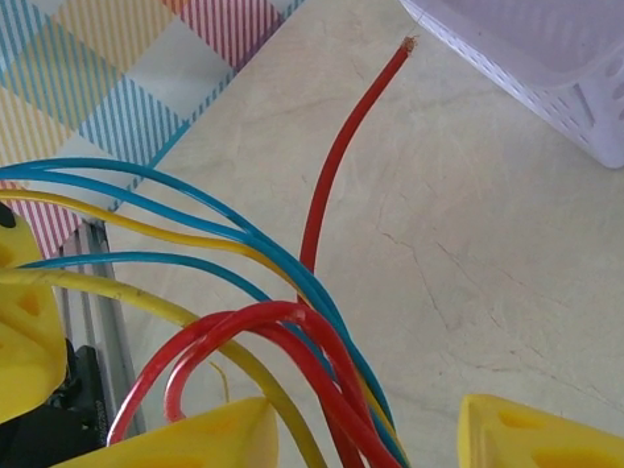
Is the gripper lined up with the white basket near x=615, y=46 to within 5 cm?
No.
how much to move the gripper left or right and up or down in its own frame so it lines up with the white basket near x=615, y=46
Right: 3.8 in and up: 1.9 in.
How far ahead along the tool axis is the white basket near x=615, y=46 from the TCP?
5.5 in.
